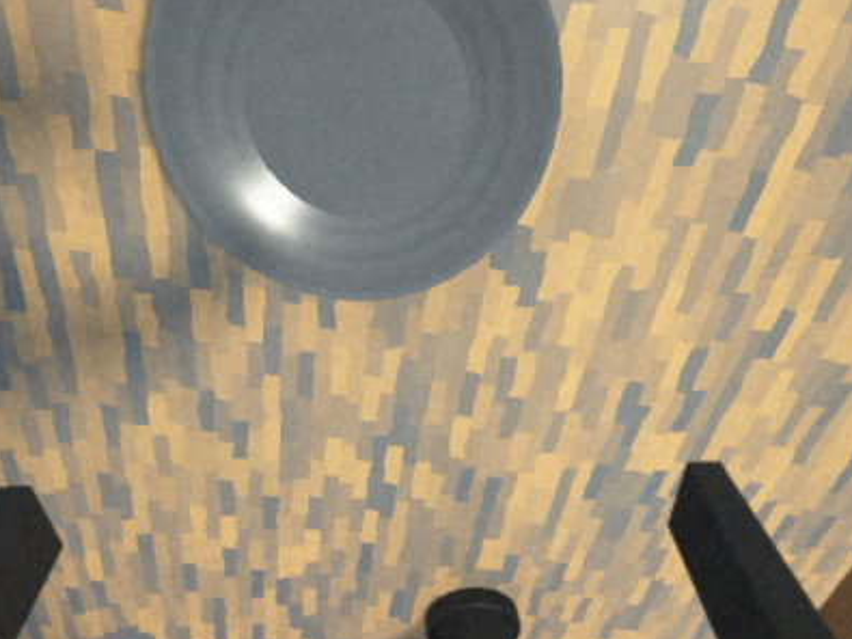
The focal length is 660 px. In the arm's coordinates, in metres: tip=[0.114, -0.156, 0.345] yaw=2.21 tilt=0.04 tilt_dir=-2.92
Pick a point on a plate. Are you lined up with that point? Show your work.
Plate: pixel (354, 128)
Where the gripper would land: (374, 105)
Offset right in the image: about -0.011 m
Offset up in the image: about -0.011 m
Image right, in the arm's axes = (cos(yaw), sin(yaw)) = (cos(2.21), sin(2.21)) = (-0.597, 0.803)
Image up, in the arm's axes = (-sin(yaw), cos(yaw)) = (-0.803, -0.597)
Move = offset right * image right + offset up * image up = -0.011 * (-0.597, 0.803) + (-0.011) * (-0.803, -0.597) = (0.015, -0.002) m
Target = tip + move = (0.114, -0.156) + (0.015, -0.002) = (0.129, -0.158) m
Length of the move = sqrt(0.015^2 + (-0.002)^2) = 0.015 m
Lined up (within 0.02 m)? 0.015 < 0.02, so yes
